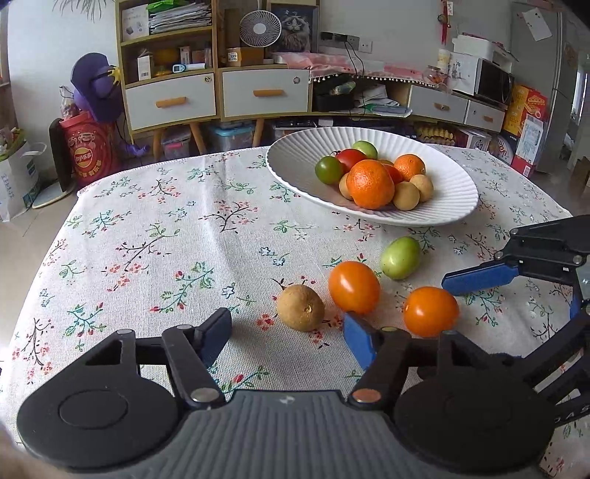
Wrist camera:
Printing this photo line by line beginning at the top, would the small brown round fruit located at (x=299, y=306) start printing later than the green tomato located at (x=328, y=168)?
yes

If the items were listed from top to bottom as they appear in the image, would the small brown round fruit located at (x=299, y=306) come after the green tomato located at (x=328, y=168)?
yes

